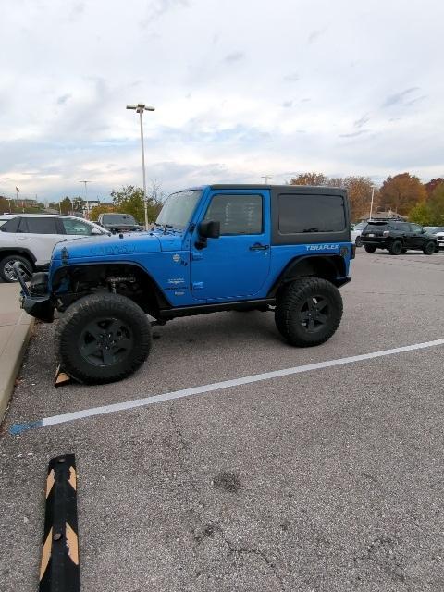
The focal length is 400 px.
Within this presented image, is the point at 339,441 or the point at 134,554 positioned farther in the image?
the point at 339,441

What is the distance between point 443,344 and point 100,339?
4159 mm

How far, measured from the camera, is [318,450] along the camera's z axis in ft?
9.18

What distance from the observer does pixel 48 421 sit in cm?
317

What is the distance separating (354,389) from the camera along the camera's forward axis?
3732 millimetres

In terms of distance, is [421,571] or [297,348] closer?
[421,571]

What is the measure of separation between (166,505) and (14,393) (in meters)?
2.11

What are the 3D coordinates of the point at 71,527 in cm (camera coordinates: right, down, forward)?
(-78, 121, 207)

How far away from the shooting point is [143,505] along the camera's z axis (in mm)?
2279

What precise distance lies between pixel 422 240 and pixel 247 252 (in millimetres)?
18617

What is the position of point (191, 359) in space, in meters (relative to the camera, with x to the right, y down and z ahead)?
(-0.35, 0.73, 4.55)

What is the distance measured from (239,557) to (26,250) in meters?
8.95

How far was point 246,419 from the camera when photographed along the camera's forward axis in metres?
3.20

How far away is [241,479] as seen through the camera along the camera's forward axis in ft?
8.17

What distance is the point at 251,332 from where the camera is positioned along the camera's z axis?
18.1 feet

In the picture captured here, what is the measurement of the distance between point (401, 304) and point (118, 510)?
257 inches

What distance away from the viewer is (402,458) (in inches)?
106

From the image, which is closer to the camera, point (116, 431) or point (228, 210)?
point (116, 431)

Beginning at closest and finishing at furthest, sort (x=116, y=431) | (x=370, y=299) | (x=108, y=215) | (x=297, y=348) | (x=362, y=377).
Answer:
(x=116, y=431) → (x=362, y=377) → (x=297, y=348) → (x=370, y=299) → (x=108, y=215)

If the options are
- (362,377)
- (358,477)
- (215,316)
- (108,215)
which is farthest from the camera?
(108,215)

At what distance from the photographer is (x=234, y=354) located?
4.67 m

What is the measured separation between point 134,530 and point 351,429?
69.0 inches

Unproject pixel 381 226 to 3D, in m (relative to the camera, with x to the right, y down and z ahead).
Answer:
(7.89, -3.45, 19.64)
